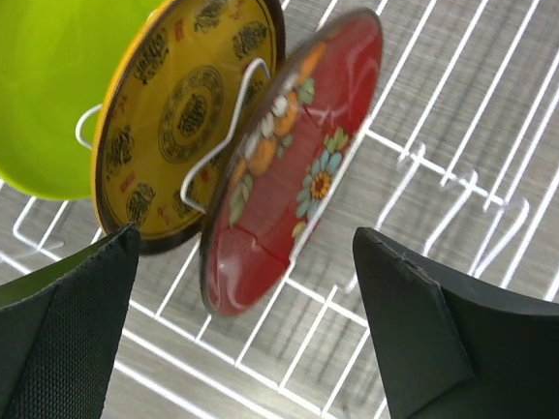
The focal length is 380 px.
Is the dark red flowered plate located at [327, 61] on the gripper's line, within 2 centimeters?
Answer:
No
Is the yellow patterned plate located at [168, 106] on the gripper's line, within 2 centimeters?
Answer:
No
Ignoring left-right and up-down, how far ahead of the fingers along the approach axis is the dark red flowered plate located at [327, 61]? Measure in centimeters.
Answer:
6.0 centimeters.
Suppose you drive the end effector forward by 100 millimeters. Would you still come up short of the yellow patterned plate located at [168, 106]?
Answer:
No
